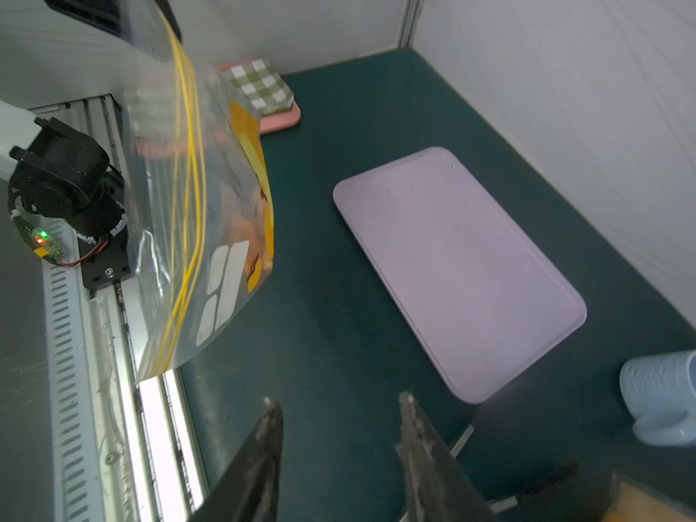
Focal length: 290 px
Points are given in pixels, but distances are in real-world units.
The spot at (121, 435) lies at a distance from the spot at (537, 134) of about 84.2 cm.
From the viewpoint of this photo, the spot at (419, 190) is 55.0 cm away.
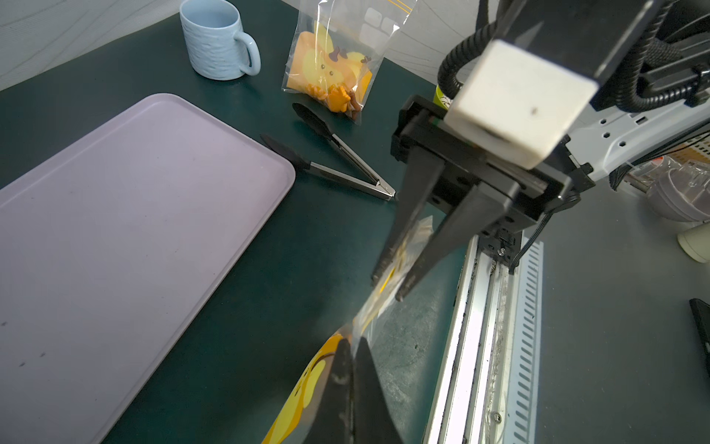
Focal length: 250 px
The spot at (112, 181) lies at a distance from the spot at (565, 410) of about 66.6 cm.
From the viewpoint of this photo, the spot at (293, 16) is 61.4 cm away.
